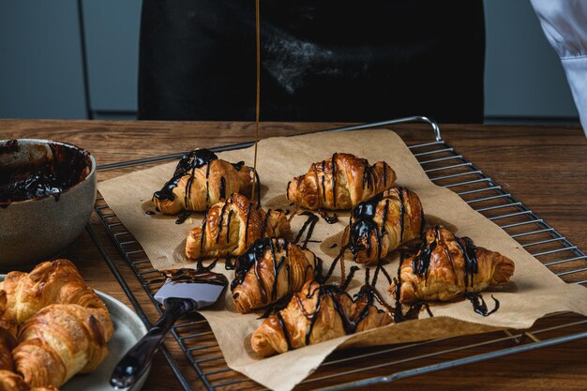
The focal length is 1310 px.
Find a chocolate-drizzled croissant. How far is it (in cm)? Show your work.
Location: (318, 319)
Edge pixels: (252, 336), (385, 311)
Size in the image = √((385 - 252)² + (336 - 311)²) = 135 px
Actual size ≈ 12.1 cm
Depth = focal length · actual size / size in the image = 1310 · 12.1 / 135 = 117.4 cm
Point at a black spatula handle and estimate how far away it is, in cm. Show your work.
Location: (148, 344)
Edge pixels: (114, 387), (185, 299)
Size in the image = √((185 - 114)² + (387 - 299)²) = 113 px
Actual size ≈ 9.3 cm
Depth = focal length · actual size / size in the image = 1310 · 9.3 / 113 = 107.8 cm
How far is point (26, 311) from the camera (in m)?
1.166
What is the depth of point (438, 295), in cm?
125.4
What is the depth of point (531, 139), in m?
1.663
